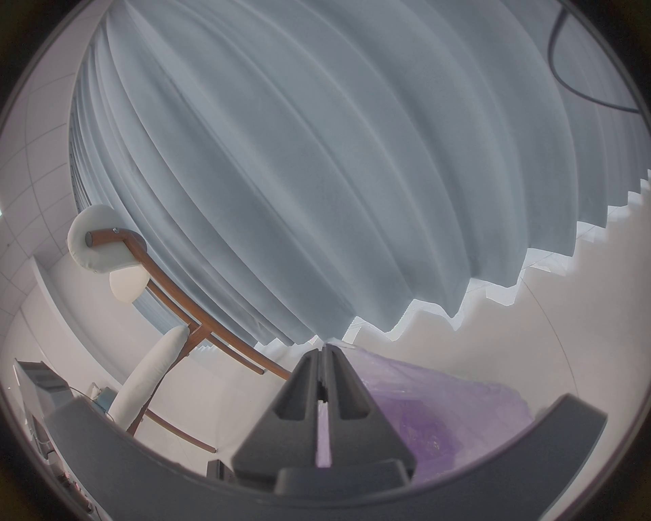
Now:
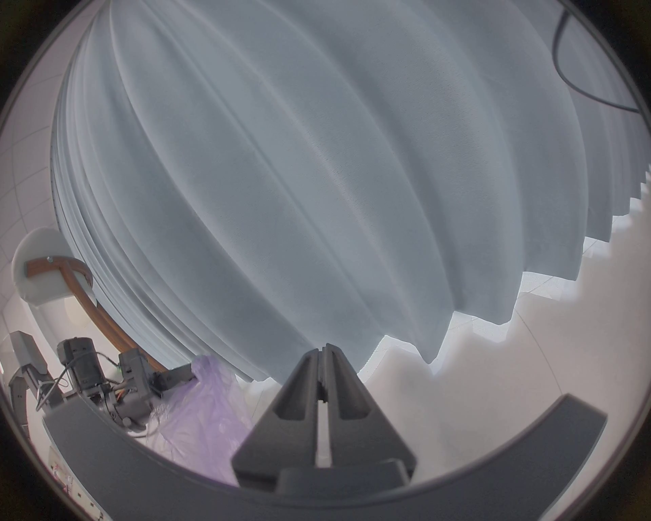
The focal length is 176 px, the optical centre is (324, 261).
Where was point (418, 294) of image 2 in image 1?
[444, 255]
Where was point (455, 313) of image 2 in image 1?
[471, 279]
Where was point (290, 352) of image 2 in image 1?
[333, 315]
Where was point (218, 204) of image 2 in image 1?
[297, 185]
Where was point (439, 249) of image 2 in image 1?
[459, 226]
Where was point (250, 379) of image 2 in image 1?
[291, 342]
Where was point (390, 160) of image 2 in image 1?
[427, 161]
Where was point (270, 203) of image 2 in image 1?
[336, 187]
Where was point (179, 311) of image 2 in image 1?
[236, 279]
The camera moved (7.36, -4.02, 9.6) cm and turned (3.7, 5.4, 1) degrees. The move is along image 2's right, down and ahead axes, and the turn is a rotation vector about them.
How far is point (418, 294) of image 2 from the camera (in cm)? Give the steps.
Match in image 1: (444, 255)
Lens distortion: too large to triangulate
Depth by eye: about 21.6 cm
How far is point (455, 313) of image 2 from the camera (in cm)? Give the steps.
Match in image 1: (471, 279)
Lens distortion: too large to triangulate
Depth by eye: about 31.8 cm
